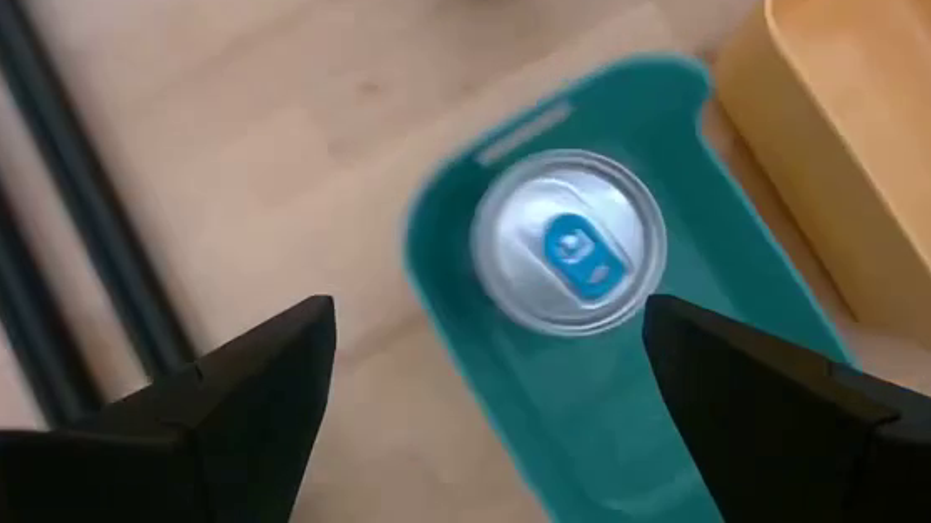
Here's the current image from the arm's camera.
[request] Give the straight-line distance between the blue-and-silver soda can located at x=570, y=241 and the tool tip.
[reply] Around 51 mm to the blue-and-silver soda can located at x=570, y=241.
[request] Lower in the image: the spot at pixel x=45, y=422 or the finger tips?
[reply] The spot at pixel x=45, y=422 is lower in the image.
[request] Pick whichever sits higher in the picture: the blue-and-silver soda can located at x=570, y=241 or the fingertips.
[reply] In the picture, the blue-and-silver soda can located at x=570, y=241 appears higher than the fingertips.
